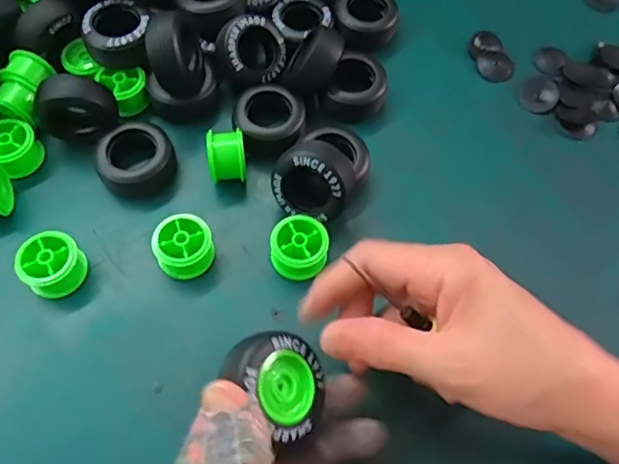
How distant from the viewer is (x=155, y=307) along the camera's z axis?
1.063ft

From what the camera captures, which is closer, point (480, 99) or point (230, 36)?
point (230, 36)

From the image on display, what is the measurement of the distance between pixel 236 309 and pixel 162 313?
44mm

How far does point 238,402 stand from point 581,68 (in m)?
0.36

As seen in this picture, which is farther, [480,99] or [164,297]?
[480,99]

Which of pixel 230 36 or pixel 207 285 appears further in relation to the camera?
pixel 230 36

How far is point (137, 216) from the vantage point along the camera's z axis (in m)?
0.35

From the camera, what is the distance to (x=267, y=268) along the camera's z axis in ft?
1.11

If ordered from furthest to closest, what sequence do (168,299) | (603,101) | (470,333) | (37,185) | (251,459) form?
(603,101)
(37,185)
(168,299)
(470,333)
(251,459)

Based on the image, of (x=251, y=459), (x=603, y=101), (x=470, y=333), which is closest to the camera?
(x=251, y=459)

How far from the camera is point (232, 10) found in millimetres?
388

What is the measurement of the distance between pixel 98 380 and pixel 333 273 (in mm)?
145

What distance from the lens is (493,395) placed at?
0.751ft

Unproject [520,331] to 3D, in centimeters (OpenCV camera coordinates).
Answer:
(8.8, 4.1, 22.8)

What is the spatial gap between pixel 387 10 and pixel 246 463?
34.8 cm

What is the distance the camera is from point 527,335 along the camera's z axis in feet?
0.75

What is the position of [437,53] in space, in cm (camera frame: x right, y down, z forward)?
(10.2, -14.1, 43.3)

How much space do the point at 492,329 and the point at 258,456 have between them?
108 mm

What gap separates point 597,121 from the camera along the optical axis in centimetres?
39.9

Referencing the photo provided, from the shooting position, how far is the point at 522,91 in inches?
16.01

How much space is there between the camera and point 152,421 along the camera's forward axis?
0.960 feet

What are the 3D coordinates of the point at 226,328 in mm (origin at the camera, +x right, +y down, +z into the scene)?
(-49, 57, 322)

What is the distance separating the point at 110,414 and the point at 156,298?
6.9 cm
